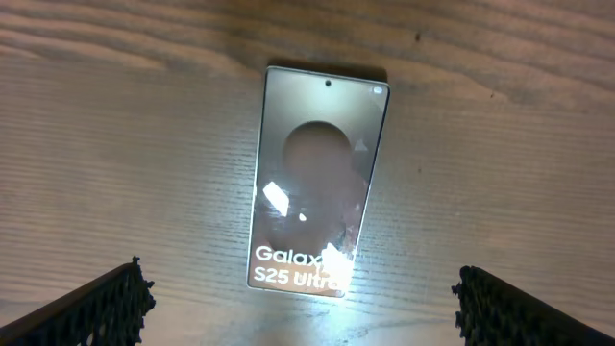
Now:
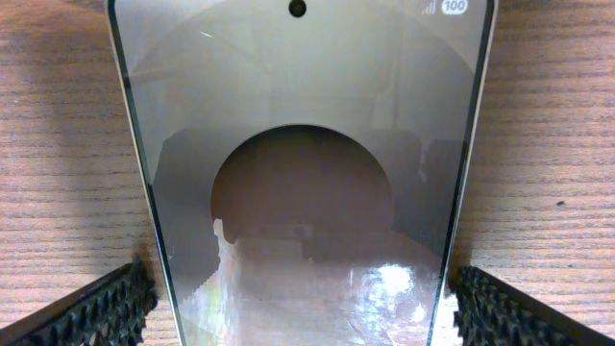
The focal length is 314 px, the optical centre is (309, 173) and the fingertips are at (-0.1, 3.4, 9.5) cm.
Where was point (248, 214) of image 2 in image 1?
[295, 154]
